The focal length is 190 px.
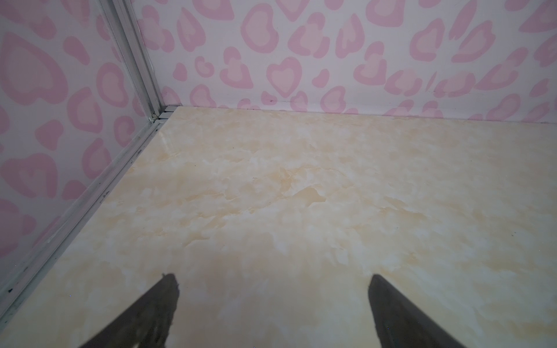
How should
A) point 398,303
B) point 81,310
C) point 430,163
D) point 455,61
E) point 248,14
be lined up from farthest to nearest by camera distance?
point 455,61, point 248,14, point 430,163, point 81,310, point 398,303

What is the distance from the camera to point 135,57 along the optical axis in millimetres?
373

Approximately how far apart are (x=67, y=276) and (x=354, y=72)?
51.3cm

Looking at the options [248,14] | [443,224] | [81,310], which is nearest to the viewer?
[81,310]

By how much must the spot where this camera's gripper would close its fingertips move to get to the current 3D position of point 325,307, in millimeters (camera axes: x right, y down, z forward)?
(50, 61, 81)

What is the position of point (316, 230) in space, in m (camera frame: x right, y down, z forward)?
(0.054, 0.062, 0.228)

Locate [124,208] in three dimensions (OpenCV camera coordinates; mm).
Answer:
(-183, 41, 243)

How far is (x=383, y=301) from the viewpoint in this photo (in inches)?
3.19

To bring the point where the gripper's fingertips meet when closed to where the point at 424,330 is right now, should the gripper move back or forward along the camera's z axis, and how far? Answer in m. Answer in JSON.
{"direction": "back", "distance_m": 0.033}

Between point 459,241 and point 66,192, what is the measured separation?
52.2 centimetres

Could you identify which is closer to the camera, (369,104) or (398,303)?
(398,303)

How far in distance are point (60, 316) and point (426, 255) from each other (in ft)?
1.160

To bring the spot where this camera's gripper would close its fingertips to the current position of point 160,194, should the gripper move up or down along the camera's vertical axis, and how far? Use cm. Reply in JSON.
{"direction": "up", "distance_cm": 2.6}

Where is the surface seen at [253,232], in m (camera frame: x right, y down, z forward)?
(-0.020, 0.063, 0.225)

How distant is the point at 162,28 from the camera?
36.6 cm

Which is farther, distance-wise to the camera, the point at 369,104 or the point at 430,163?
the point at 369,104

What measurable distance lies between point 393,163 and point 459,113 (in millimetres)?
290

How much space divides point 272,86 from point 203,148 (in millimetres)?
205

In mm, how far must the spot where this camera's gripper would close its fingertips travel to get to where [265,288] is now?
104

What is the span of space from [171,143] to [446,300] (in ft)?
1.327

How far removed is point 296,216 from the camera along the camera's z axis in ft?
0.789

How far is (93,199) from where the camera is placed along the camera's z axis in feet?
1.030

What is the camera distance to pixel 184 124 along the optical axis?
379 millimetres

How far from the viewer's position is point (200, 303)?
17.5cm

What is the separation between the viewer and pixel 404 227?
23.4cm

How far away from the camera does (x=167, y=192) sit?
0.262 m

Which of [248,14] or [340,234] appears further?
[248,14]
